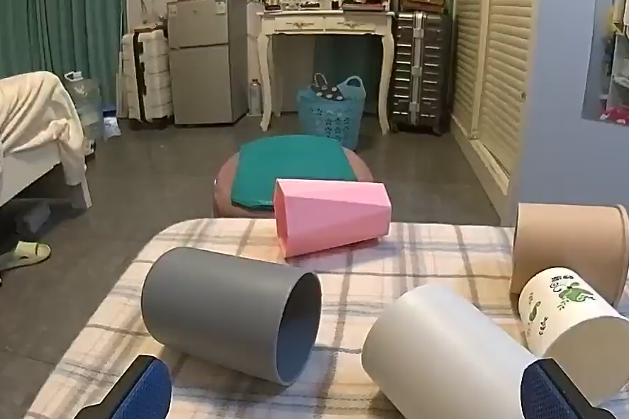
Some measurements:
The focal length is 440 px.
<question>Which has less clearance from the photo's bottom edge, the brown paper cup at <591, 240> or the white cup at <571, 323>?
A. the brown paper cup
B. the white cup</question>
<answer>B. the white cup</answer>
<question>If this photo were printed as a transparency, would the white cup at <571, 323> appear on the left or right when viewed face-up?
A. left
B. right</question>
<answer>B. right</answer>
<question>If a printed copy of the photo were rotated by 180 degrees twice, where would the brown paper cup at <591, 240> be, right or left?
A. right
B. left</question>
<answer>A. right</answer>
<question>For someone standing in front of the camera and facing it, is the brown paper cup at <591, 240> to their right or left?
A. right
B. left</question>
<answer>B. left</answer>
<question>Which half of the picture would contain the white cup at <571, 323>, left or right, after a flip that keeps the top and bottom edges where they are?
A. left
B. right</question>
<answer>A. left</answer>
